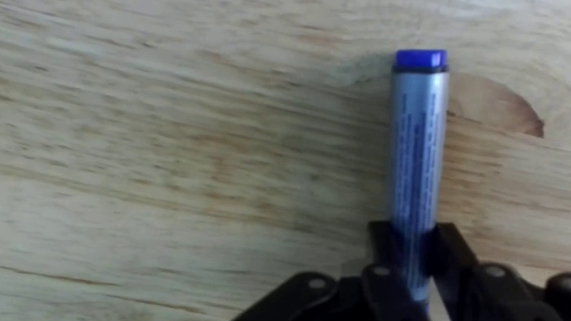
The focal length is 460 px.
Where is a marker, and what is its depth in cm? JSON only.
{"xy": [420, 73], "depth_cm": 14.4}
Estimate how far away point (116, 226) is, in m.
0.175
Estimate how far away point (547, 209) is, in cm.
18.0
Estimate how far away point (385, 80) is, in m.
0.161
